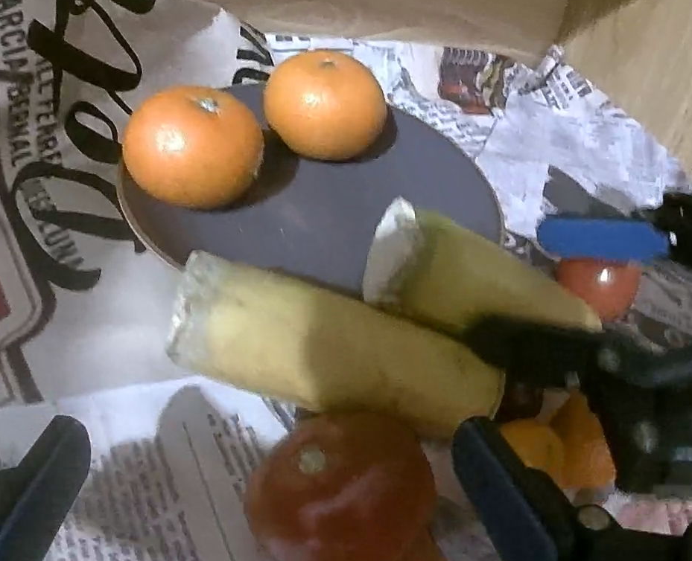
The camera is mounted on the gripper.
The surface at column 510, row 70 lies at roughly 17 inches from the camera.
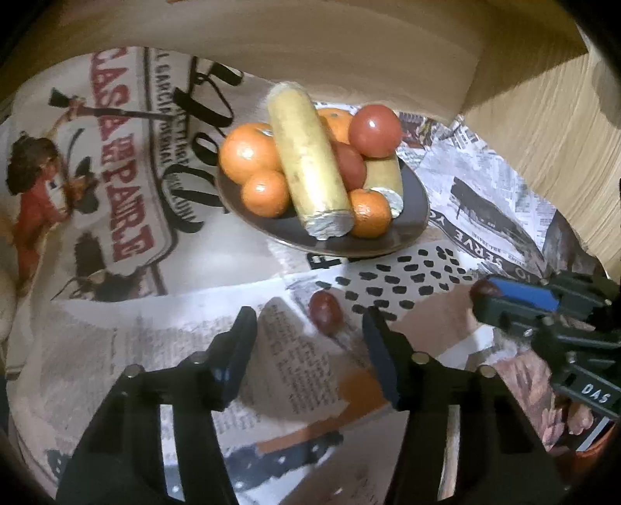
The surface at column 409, row 131 lies at roughly 14 inches from the camera.
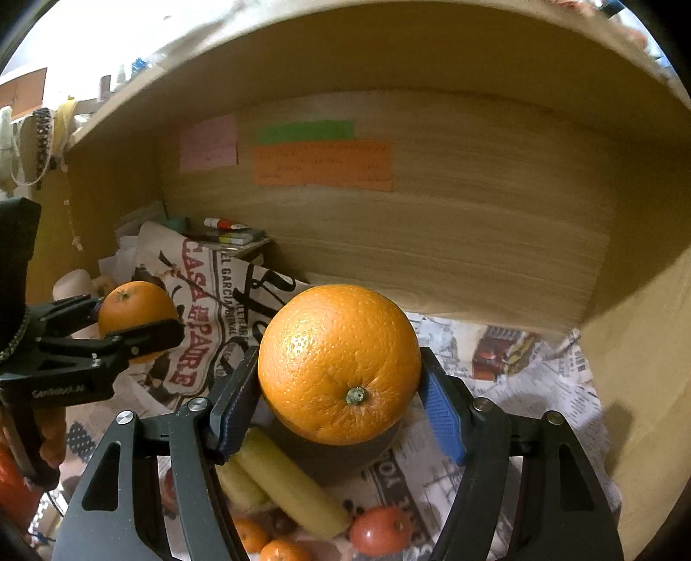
The surface at column 502, row 351 lies at roughly 13 inches from the camera.
